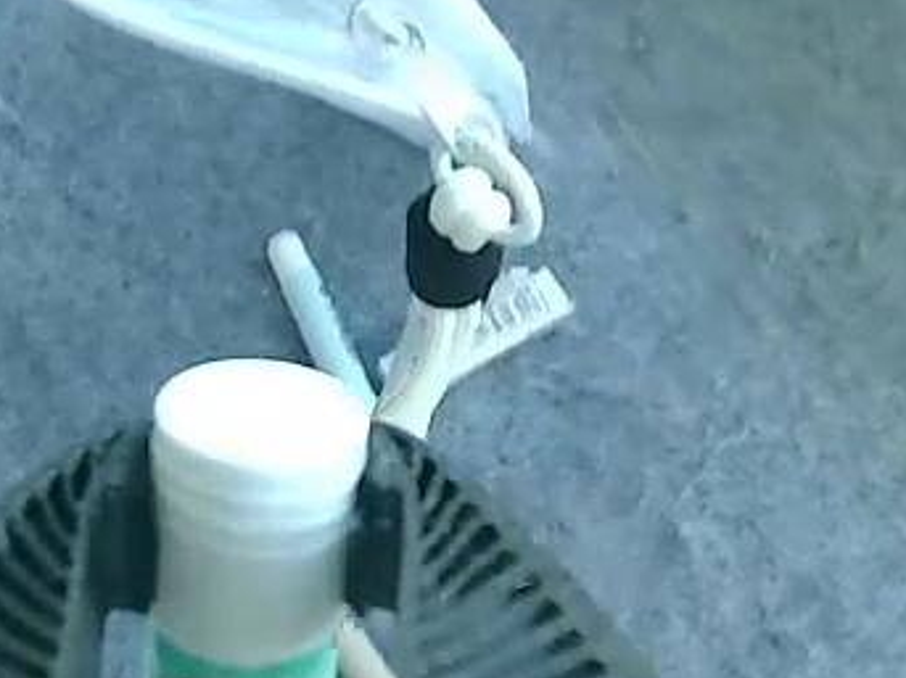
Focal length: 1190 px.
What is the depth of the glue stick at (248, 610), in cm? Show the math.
Real span ≈ 1.9 cm
Endpoints: (154, 607), (344, 614)
Apparent span = √((344 − 154)² + (614 − 607)²) = 190 px
Distance = focal length × real span / apparent span = 1190 × 1.9 / 190 = 11.9 cm
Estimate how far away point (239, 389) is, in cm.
12.2
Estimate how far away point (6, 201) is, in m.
0.372
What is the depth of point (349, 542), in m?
0.119
